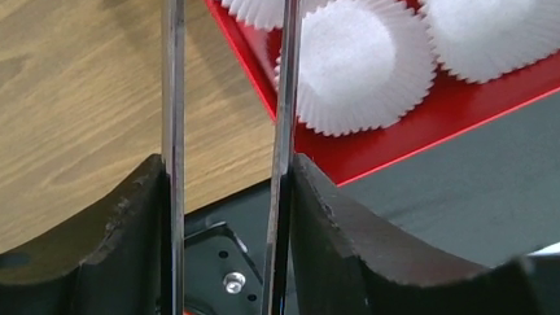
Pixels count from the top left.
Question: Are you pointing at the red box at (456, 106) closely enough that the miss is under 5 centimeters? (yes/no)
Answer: no

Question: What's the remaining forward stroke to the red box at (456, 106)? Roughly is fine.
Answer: approx. 7 centimeters

